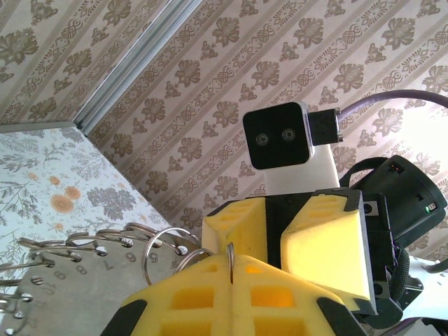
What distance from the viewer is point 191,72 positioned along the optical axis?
68.8cm

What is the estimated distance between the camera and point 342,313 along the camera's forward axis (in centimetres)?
5.8

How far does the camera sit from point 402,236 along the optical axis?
0.751 feet

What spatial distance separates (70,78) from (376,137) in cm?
71.3

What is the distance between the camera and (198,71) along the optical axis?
0.685m

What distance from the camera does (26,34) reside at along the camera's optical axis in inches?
16.44

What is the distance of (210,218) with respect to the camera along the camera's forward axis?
0.136 m

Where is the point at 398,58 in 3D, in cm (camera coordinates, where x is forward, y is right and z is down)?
(61.4, 39.1, -25.2)

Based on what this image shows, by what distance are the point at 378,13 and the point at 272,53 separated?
0.244m

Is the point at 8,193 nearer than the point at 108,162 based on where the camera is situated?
Yes

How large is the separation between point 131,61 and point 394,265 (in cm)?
70.3

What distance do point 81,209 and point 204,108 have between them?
1.219ft

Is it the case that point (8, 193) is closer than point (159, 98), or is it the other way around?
point (8, 193)

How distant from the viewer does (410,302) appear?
262 mm

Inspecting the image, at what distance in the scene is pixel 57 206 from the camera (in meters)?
0.472

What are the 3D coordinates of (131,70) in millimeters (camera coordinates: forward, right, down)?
(694, -241, -249)

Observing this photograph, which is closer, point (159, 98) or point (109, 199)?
point (109, 199)

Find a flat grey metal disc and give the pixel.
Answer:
(64,294)
